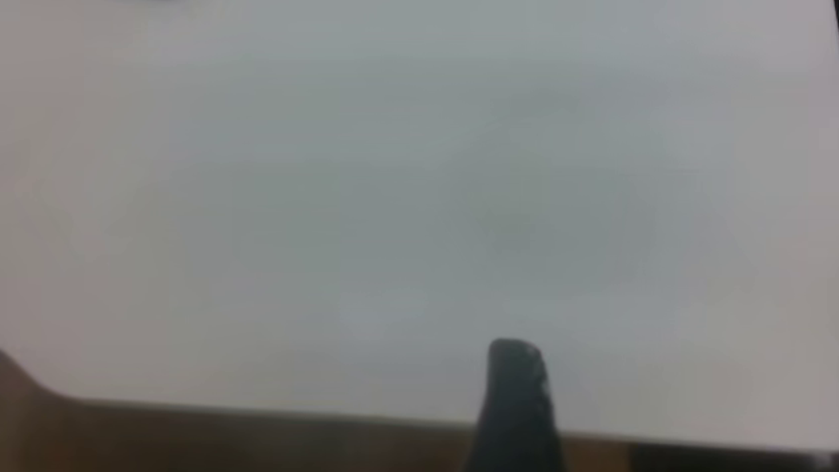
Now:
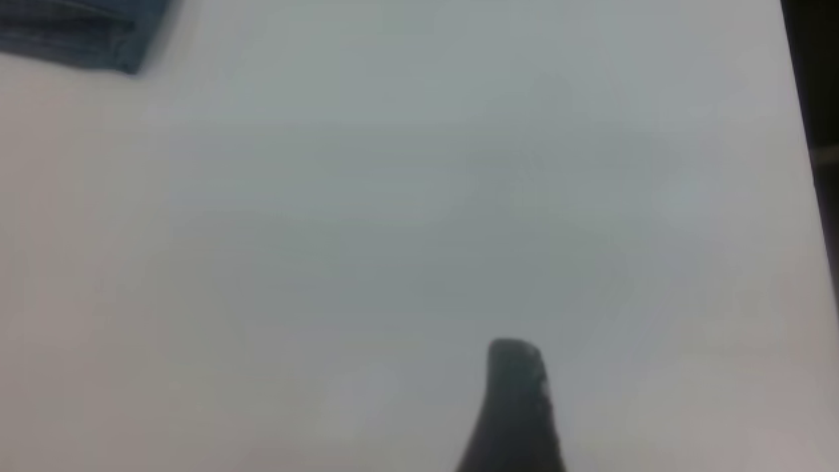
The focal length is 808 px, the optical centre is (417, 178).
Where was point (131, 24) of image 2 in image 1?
out of view
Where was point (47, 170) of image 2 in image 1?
[78, 89]
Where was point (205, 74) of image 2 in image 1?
out of view
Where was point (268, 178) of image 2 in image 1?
[296, 101]
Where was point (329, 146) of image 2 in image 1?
[357, 70]
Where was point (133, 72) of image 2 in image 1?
out of view
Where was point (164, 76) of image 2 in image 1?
out of view
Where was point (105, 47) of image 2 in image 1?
out of view
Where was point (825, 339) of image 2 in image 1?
out of view
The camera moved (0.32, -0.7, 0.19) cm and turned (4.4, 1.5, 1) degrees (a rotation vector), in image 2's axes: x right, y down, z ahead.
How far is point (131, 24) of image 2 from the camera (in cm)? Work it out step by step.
In image 1: out of view, so can't triangulate
Depth: about 50.1 cm
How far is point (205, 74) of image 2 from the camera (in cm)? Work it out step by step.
In image 1: out of view, so can't triangulate
Depth: about 50.5 cm
